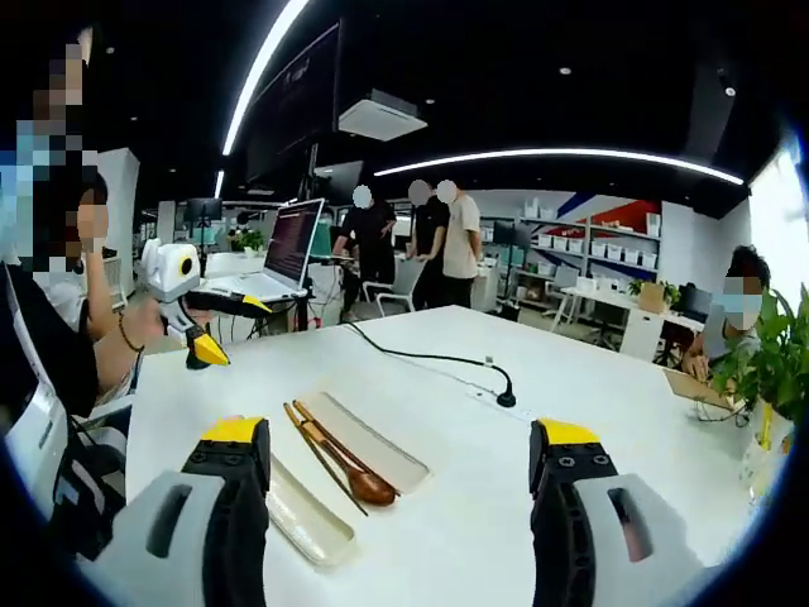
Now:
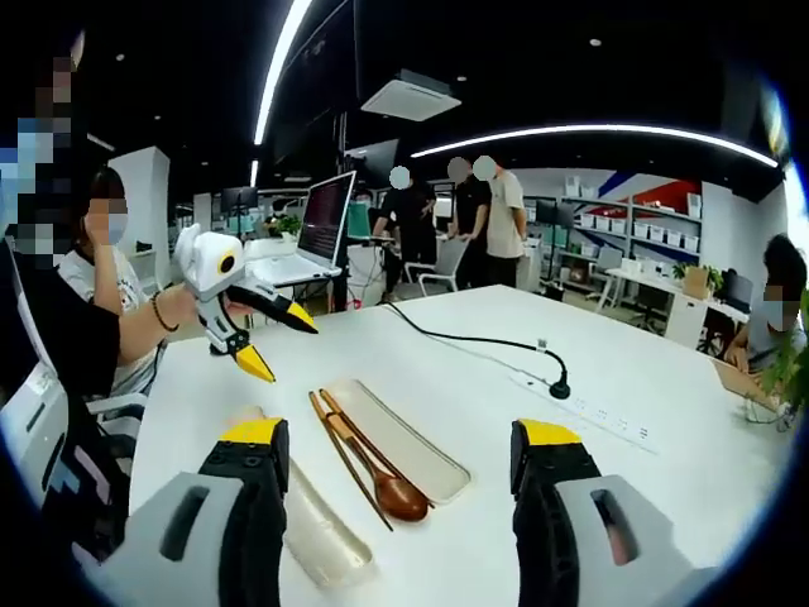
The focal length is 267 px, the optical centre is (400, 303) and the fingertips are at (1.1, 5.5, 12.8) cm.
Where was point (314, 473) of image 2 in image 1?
[294, 468]
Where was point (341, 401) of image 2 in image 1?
[313, 410]
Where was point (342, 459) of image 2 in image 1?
[318, 459]
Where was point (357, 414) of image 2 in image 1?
[328, 421]
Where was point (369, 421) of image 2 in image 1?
[339, 427]
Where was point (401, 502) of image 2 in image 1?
[372, 491]
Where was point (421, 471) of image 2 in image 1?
[387, 467]
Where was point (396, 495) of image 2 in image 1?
[368, 485]
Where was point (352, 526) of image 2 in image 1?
[334, 510]
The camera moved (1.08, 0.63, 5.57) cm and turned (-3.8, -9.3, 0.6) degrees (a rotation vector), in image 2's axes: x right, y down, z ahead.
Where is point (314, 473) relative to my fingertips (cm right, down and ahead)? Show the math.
Same point in image 1: (294, 468)
Lens distortion: too large to triangulate
Estimated depth ≈ 22.7 cm
Right of the camera ≈ -9.0 cm
Down from the camera ≈ 17.8 cm
From the fingertips = (right, down, depth) - fingertips = (-9.0, 17.8, 22.7) - (1.1, 5.5, 12.8) = (-10.1, 12.3, 9.9) cm
Between the fingers? no
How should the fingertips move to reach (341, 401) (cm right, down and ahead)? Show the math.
Same point in image 1: (313, 410)
Lens distortion: too large to triangulate
Estimated depth ≈ 35.3 cm
Right of the camera ≈ -8.3 cm
Down from the camera ≈ 13.9 cm
From the fingertips = (right, down, depth) - fingertips = (-8.3, 13.9, 35.3) - (1.1, 5.5, 12.8) = (-9.4, 8.4, 22.5) cm
Between the fingers? no
